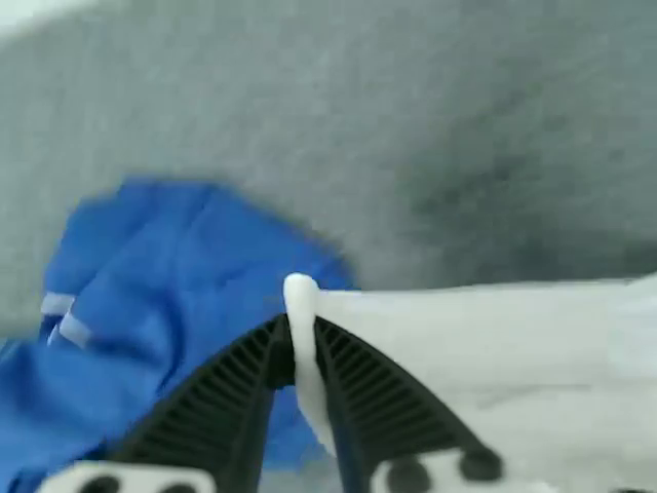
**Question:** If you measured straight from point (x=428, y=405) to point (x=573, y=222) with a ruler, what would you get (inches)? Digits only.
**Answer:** 7.6

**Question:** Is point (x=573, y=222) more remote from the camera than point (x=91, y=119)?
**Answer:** No.

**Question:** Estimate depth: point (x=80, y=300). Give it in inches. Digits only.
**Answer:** 10.3

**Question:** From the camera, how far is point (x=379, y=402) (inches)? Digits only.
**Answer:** 3.8

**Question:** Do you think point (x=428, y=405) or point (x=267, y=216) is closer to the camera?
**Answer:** point (x=428, y=405)

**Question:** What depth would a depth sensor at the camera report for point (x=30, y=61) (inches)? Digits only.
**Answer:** 14.0

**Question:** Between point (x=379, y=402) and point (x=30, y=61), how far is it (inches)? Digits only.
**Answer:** 15.4

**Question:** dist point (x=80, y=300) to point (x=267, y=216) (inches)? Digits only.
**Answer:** 4.5

